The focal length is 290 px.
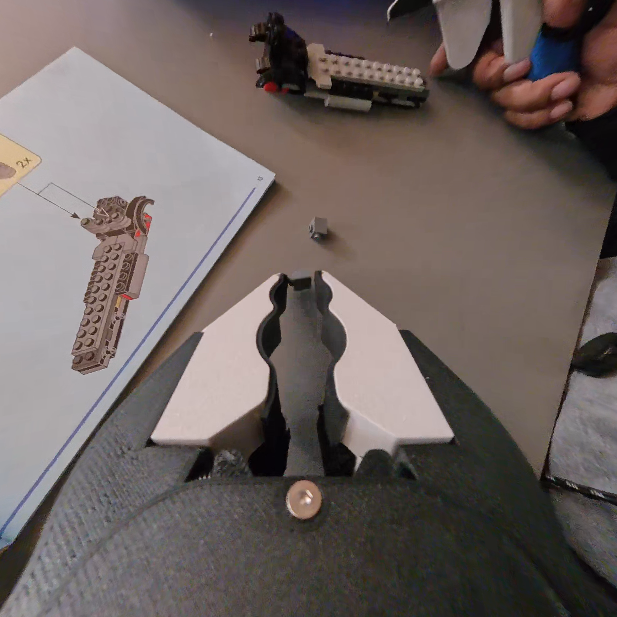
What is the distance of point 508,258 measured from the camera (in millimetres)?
215

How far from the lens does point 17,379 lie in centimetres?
11.3

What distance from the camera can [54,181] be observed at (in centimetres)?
13.4

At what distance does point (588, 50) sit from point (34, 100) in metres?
0.34

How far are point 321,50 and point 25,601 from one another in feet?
0.85

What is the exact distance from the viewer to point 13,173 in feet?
0.43

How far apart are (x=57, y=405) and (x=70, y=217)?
8.5cm

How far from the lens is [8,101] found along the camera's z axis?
0.14 m

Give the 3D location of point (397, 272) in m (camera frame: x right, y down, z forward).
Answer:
(0.056, -0.023, 0.183)

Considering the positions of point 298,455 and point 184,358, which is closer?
point 184,358

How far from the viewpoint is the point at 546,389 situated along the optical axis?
0.647 ft

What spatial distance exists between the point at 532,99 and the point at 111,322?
0.32m

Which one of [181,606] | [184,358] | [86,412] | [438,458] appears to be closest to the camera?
[181,606]

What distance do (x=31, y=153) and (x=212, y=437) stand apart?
0.549 ft

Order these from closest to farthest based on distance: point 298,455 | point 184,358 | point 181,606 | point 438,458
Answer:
point 181,606, point 438,458, point 184,358, point 298,455

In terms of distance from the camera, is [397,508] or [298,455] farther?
[298,455]

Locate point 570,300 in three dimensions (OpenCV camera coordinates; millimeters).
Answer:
(202, -6, 224)

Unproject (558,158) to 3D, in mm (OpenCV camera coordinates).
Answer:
(226, -136, 263)

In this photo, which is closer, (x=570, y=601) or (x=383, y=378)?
(x=570, y=601)

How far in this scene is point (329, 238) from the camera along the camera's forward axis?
0.572 feet

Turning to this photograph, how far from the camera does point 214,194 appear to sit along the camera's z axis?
0.16 metres

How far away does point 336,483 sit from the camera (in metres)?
0.05

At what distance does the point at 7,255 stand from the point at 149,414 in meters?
0.12
